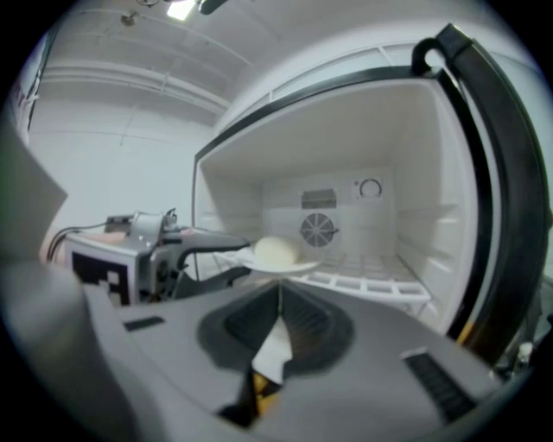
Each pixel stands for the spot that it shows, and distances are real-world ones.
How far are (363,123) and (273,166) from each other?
0.576ft

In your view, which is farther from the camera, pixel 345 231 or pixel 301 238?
pixel 301 238

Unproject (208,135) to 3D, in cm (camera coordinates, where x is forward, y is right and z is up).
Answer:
(174.4, -113.3, 133.6)

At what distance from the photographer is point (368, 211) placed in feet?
0.780

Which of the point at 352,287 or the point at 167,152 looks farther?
the point at 167,152

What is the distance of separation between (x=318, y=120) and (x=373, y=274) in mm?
195

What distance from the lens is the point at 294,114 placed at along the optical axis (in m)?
0.115

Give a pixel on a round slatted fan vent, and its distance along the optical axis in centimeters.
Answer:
[317,230], 29.6 centimeters

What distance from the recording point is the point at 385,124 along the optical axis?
0.103m

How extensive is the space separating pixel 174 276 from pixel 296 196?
0.294m

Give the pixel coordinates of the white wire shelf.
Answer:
(363, 280)

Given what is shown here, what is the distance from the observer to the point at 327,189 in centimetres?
28.4

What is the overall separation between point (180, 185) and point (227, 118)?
113.6 centimetres

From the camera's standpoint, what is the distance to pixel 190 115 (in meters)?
1.483

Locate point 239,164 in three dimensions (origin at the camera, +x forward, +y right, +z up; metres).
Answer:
(0.237, -0.076, 0.106)

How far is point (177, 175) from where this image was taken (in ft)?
4.737

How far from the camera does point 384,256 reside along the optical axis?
0.210 m

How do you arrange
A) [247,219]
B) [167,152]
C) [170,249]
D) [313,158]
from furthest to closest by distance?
[167,152]
[247,219]
[313,158]
[170,249]

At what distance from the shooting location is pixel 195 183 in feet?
0.756
